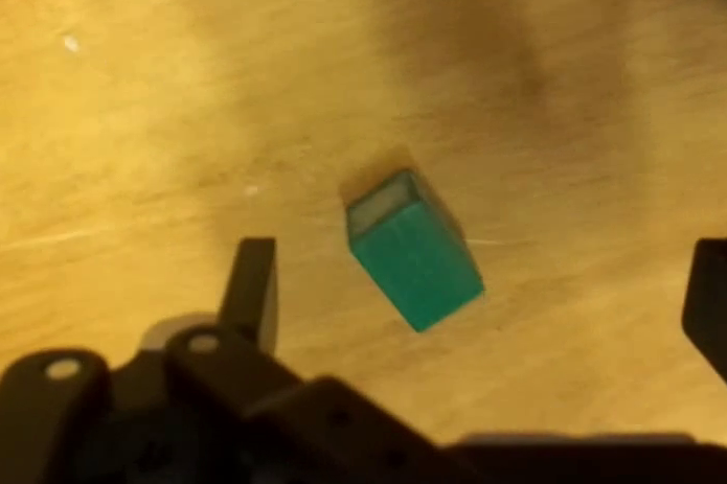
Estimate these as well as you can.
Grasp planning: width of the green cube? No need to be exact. My estimate is 31 mm.
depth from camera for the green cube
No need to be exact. It's roughly 237 mm from the lens.
